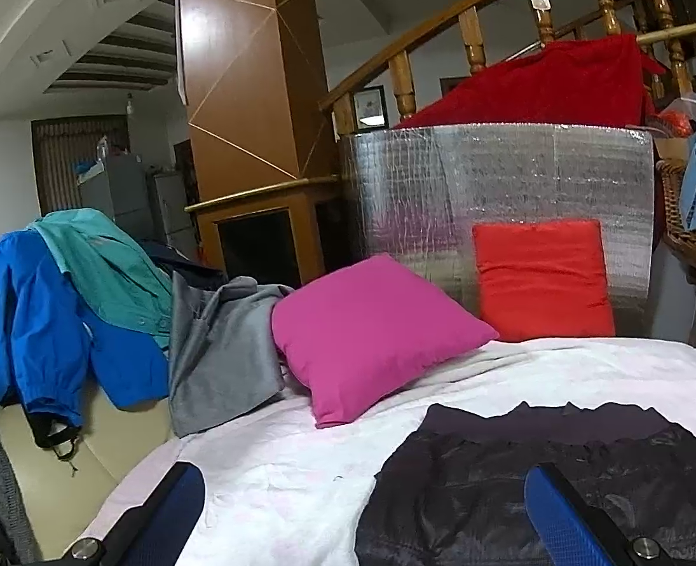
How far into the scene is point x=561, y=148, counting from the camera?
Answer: 40.3 inches
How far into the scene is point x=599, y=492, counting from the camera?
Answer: 13.1 inches
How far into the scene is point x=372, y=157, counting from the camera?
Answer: 48.0 inches
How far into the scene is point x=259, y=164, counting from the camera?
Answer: 44.7 inches
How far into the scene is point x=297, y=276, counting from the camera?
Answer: 47.8 inches
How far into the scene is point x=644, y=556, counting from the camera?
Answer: 2.1 inches
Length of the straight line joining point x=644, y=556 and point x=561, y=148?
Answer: 48.5 inches
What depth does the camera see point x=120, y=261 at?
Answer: 31.0 inches
